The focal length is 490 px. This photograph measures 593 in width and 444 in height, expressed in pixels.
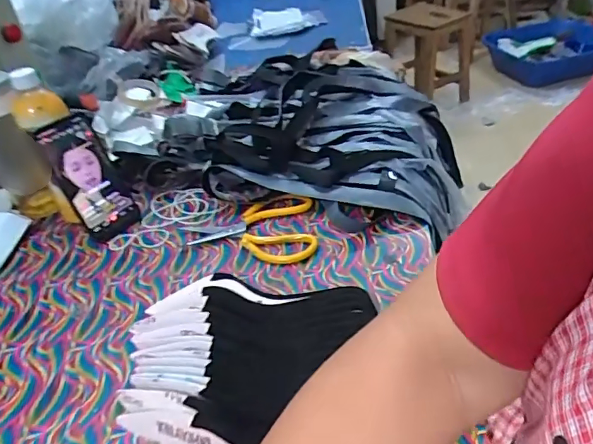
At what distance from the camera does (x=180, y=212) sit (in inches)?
28.51

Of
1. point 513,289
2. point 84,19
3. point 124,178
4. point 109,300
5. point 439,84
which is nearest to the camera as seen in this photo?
point 513,289

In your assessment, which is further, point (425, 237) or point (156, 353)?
point (425, 237)

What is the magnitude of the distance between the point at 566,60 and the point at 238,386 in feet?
8.308

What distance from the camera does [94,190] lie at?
2.221 ft

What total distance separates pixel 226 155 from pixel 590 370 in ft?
1.927

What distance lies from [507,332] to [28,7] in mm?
1142

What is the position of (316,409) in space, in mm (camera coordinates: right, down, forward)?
(11, 104, 274)

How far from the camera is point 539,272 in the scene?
22.7cm

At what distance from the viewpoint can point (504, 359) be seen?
259 millimetres

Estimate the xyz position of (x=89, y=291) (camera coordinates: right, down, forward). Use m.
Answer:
(-0.254, 0.086, 0.616)

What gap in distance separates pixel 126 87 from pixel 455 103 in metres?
1.677

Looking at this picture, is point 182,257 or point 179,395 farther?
point 182,257

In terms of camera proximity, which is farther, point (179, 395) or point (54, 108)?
point (54, 108)

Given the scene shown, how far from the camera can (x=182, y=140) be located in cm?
73.9

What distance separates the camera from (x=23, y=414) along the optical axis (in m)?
0.483

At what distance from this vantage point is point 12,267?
66.8 cm

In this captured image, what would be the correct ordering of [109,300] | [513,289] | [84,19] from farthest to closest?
[84,19]
[109,300]
[513,289]

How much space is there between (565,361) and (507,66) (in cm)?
239.2

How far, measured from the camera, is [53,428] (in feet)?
1.533

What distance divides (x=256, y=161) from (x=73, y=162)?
243 mm

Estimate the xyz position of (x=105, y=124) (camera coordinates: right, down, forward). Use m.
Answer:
(-0.360, -0.184, 0.943)

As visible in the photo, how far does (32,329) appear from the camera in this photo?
576mm
